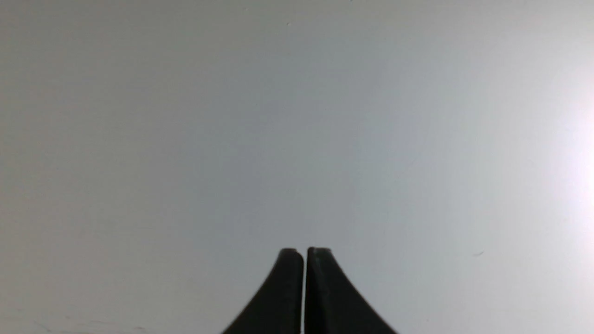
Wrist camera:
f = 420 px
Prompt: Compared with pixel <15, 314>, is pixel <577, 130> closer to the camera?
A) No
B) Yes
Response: A

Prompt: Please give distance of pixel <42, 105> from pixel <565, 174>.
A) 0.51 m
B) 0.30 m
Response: A

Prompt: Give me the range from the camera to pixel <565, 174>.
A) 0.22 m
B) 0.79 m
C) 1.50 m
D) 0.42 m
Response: D

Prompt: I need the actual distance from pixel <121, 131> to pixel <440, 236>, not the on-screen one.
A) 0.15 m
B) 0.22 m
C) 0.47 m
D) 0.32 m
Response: D

